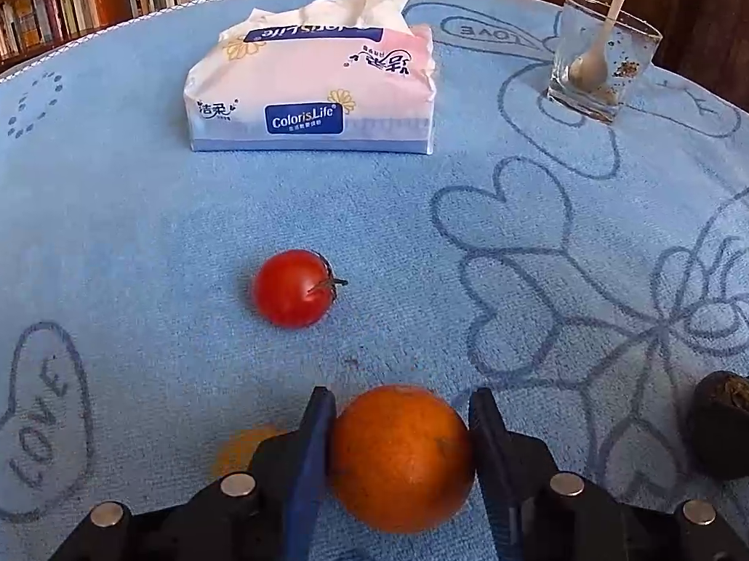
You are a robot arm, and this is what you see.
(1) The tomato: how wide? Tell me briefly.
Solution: The tomato: about 29mm.
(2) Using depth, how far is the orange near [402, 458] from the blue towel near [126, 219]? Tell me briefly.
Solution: Roughly 168mm in a straight line.
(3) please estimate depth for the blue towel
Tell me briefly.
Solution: Around 180mm.
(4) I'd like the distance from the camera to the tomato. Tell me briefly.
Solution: Close to 143mm.
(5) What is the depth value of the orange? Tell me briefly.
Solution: The depth is 97mm.
